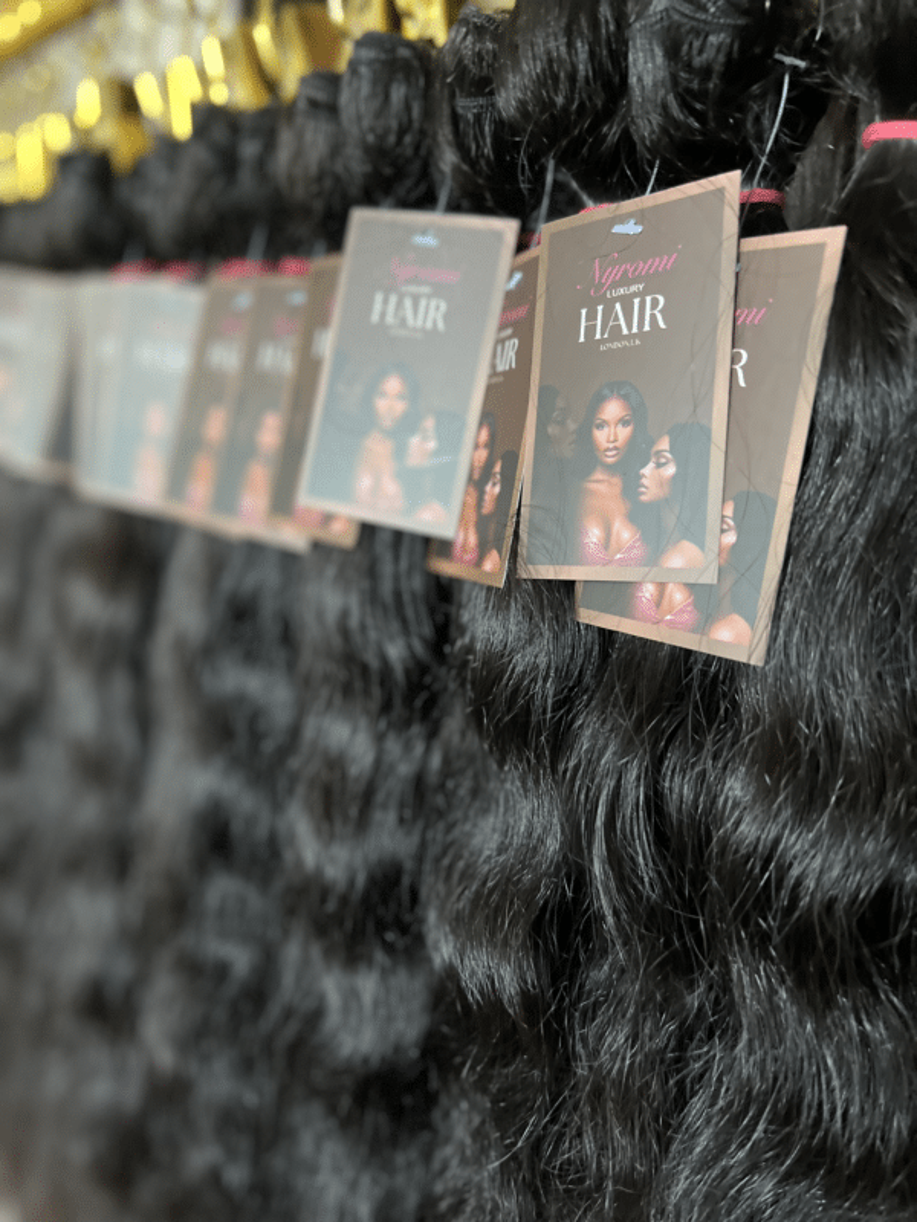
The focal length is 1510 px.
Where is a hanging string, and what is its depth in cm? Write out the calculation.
Location: (777, 119)
Endpoints: (743, 219), (792, 57)
Apparent span = √((792 − 743)² + (219 − 57)²) = 169 px
Real span ≈ 3.4 cm
Depth = focal length × real span ÷ apparent span = 1510 × 3.4 ÷ 169 = 30.4 cm
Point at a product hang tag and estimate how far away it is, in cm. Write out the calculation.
Location: (751, 457)
Endpoints: (690, 646), (818, 231)
Apparent span = √((818 − 690)² + (646 − 231)²) = 434 px
Real span ≈ 8.7 cm
Depth = focal length × real span ÷ apparent span = 1510 × 8.7 ÷ 434 = 30.3 cm
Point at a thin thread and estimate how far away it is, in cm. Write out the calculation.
Location: (546, 196)
Endpoints: (538, 232), (552, 158)
Apparent span = √((552 − 538)² + (232 − 158)²) = 75 px
Real span ≈ 1.8 cm
Depth = focal length × real span ÷ apparent span = 1510 × 1.8 ÷ 75 = 36.2 cm
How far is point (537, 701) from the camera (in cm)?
34.9
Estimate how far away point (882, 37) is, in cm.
28.4
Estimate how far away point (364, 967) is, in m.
0.421
